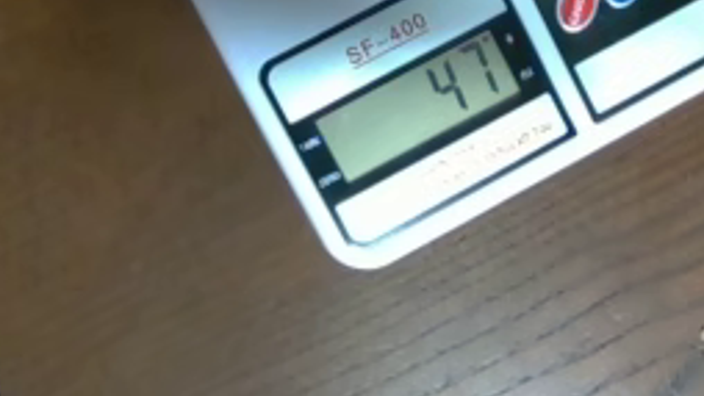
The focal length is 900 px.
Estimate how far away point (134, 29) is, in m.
0.25
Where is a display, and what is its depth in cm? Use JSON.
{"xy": [455, 84], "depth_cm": 23.8}
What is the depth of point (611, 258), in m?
0.26
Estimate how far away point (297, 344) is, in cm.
24.9
